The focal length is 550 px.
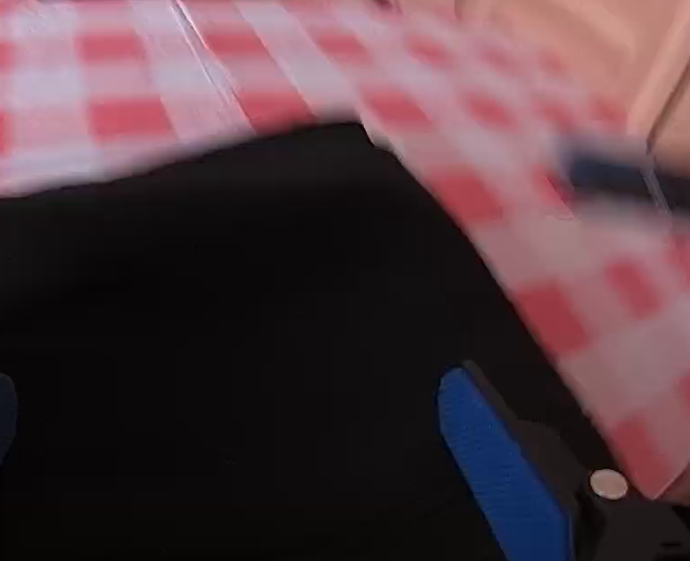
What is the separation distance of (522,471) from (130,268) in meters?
0.160

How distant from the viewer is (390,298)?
246 mm

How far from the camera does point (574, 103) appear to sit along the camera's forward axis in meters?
0.609

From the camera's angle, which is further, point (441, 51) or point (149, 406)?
point (441, 51)

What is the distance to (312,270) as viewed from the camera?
0.237 meters

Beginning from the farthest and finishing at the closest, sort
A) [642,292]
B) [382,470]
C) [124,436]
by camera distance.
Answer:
1. [642,292]
2. [382,470]
3. [124,436]

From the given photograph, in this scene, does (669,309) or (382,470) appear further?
(669,309)

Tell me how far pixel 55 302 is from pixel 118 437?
0.054 metres

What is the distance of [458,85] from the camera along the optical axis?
529 millimetres

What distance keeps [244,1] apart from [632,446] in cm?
53.5

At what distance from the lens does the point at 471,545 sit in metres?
0.186

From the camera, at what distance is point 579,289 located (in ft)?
1.241

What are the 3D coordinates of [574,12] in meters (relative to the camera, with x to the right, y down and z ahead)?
(0.332, -0.346, 0.646)

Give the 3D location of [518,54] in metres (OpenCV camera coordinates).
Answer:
(0.236, -0.280, 0.650)

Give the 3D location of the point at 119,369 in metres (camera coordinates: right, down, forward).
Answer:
(-0.078, 0.033, 0.181)

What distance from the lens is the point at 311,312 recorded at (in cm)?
22.6

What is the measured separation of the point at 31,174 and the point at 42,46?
167mm

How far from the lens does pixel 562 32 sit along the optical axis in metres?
0.674

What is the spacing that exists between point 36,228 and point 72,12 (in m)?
0.359

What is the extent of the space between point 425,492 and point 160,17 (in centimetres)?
46.0

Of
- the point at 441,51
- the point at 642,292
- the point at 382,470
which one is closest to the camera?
the point at 382,470

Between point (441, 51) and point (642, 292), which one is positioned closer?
point (642, 292)

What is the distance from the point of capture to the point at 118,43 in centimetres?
40.5
